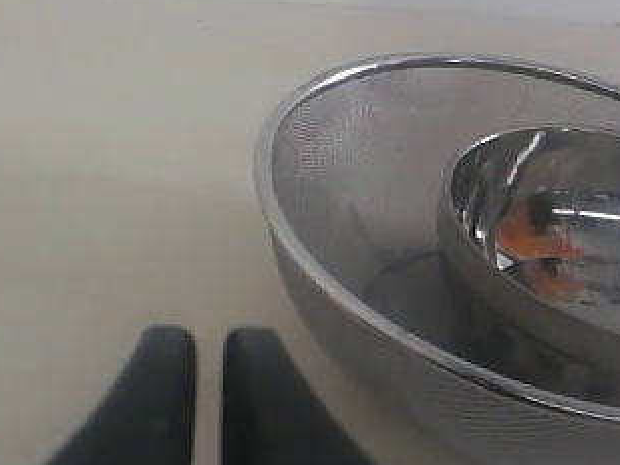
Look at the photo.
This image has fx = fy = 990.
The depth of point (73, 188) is 476 mm.
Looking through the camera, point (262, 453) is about 86 mm away.
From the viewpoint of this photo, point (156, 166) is 502 mm away.
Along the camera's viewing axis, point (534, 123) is 420 mm out.
